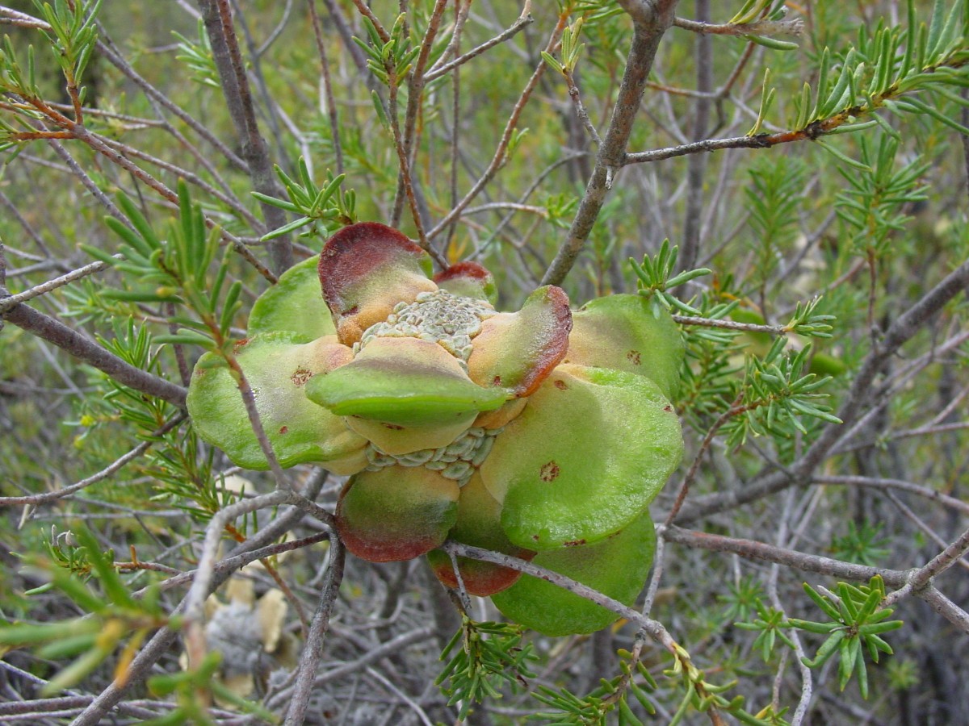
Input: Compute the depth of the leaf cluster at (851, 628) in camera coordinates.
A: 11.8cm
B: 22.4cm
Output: B
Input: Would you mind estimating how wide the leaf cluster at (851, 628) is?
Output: 2.4cm
